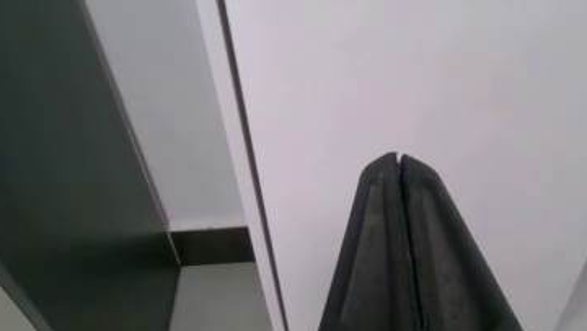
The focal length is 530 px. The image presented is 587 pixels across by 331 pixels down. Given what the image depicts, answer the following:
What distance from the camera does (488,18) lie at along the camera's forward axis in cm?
29.0

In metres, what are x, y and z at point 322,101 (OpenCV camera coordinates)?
(0.017, -0.037, 0.323)

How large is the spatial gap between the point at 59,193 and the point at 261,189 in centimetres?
28.1

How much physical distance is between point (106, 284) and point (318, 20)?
18.56 inches

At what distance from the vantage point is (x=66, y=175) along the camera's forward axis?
1.875 ft

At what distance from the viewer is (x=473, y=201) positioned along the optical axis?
387 millimetres

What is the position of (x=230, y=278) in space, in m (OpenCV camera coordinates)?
(-0.101, 0.184, 0.886)

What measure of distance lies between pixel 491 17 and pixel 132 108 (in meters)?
0.54

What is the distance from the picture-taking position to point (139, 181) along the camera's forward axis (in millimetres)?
769

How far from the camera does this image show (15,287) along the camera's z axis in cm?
46.9

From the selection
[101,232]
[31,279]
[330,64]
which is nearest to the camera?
[330,64]

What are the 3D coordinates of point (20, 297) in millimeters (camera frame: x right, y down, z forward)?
(-228, 112, 476)

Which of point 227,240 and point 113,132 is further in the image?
point 227,240

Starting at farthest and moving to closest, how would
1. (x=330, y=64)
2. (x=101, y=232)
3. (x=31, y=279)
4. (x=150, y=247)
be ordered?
(x=150, y=247)
(x=101, y=232)
(x=31, y=279)
(x=330, y=64)

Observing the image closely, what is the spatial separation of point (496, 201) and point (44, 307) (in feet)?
1.33

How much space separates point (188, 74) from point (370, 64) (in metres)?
0.43

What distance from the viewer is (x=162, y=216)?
85.1 cm

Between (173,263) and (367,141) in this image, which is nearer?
(367,141)

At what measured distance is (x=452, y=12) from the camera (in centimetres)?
28.7

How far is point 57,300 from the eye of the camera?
1.748 ft

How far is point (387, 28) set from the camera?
0.961ft

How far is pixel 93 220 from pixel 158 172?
190 millimetres
